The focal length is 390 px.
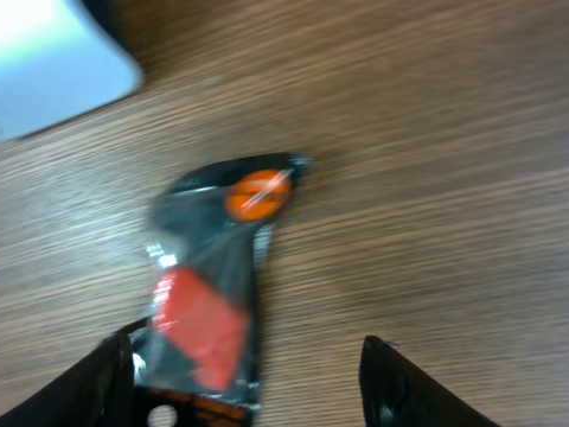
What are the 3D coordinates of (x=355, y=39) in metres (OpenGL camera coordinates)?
(0.028, 0.070, -0.157)

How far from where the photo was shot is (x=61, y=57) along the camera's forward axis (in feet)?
0.400

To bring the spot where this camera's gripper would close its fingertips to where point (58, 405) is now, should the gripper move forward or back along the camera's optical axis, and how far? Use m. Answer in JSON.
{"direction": "back", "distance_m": 0.037}

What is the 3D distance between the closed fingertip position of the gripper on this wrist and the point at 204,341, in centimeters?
5.9

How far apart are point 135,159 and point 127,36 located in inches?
2.18

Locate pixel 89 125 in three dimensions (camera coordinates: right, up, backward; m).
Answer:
(-0.091, 0.042, -0.172)

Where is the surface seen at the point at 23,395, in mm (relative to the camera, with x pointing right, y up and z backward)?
(-137, -96, -188)

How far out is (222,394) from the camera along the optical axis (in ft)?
0.524

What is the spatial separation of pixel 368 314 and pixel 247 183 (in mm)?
77

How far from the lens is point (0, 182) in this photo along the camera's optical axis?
0.587ft

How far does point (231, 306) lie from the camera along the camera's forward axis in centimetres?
15.0

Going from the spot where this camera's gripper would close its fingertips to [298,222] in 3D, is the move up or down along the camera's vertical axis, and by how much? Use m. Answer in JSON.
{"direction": "up", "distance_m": 0.031}

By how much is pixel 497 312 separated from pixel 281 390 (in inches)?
3.75

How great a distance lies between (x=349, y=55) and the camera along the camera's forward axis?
15.8cm

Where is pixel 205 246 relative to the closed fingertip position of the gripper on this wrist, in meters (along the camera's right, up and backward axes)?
(-0.020, 0.022, -0.049)

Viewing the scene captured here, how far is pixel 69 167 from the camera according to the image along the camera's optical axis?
0.175 meters

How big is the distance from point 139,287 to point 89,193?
5.1 cm

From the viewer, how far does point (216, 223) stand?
0.469 ft

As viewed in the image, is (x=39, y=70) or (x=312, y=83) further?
(x=312, y=83)

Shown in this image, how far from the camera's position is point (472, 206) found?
0.519 ft

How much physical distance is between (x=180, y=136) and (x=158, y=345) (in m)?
0.088

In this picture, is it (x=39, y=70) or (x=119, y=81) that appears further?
(x=119, y=81)

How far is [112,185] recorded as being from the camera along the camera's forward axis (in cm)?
17.3

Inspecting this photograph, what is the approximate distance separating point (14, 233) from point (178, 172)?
9.3 centimetres
